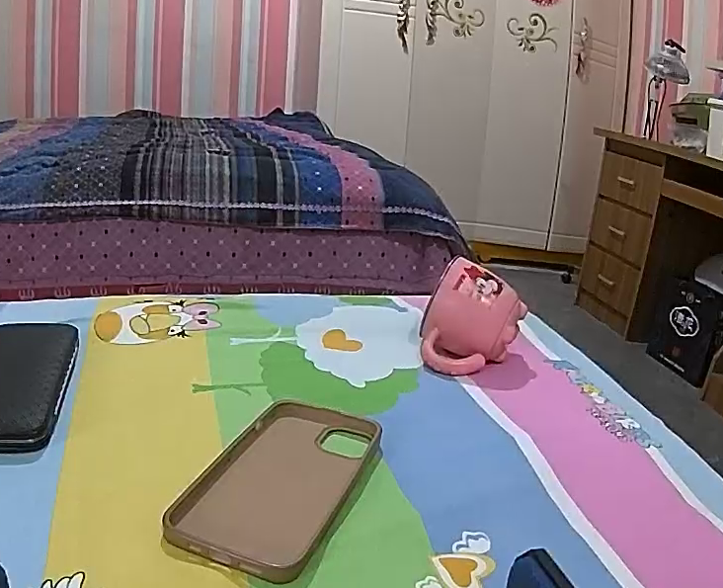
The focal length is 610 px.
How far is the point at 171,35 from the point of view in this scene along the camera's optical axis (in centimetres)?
277.6

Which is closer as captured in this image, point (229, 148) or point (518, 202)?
point (229, 148)

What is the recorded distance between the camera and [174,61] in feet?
9.270

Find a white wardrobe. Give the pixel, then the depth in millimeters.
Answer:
[471, 55], 2586 millimeters

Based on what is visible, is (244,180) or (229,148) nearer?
(244,180)

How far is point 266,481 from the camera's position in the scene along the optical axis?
1.051 feet

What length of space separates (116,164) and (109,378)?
2.917 feet

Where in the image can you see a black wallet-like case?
(3, 401)

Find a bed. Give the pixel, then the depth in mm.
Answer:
[54,196], 1084 mm

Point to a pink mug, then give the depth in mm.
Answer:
[475, 331], 490 mm

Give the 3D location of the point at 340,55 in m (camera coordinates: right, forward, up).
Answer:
(-0.057, 2.446, 1.006)

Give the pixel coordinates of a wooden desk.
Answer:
(649, 223)

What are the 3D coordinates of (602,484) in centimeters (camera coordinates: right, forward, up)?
(16.0, 36.3, -11.6)

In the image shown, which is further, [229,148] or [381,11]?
[381,11]

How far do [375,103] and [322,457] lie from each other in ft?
7.810

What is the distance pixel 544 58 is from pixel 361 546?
2833 millimetres

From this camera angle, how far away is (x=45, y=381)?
36.1 centimetres

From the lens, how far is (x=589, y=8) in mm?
2646

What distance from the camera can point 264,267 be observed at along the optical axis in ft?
3.964

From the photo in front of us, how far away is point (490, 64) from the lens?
2616 millimetres

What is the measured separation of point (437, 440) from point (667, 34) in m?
2.940

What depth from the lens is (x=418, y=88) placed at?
2574 millimetres

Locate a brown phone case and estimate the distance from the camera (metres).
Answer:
(275, 490), 0.313 metres
